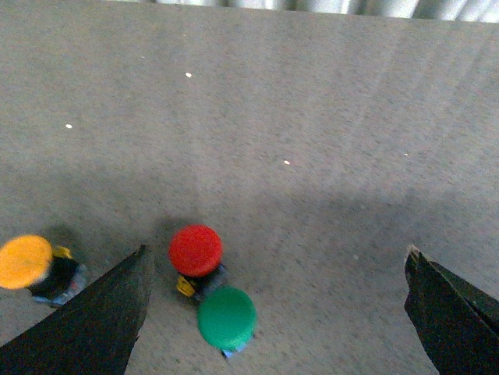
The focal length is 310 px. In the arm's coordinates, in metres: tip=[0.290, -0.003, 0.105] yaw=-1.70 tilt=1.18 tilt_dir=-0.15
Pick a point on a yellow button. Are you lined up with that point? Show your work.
Yellow button: at (27, 266)
Spot straight below the gripper: (250, 338)
Gap right in the picture ≈ -0.150 m
Gap up in the picture ≈ 0.041 m
Picture right, in the arm's axes = (cos(yaw), sin(yaw)) = (cos(-1.70), sin(-1.70)) = (-0.129, -0.992)
Picture up, in the arm's axes = (-sin(yaw), cos(yaw)) = (0.992, -0.129)
Move = gap right × picture right + gap up × picture up = -0.150 × (-0.129, -0.992) + 0.041 × (0.992, -0.129) = (0.060, 0.144) m
Goal = tip + move = (0.290, -0.003) + (0.060, 0.144) = (0.350, 0.141) m
Distance to move = √(0.060² + 0.144²) = 0.156 m
Lined up (within 0.02 m)? 0.156 ≥ 0.02, so no
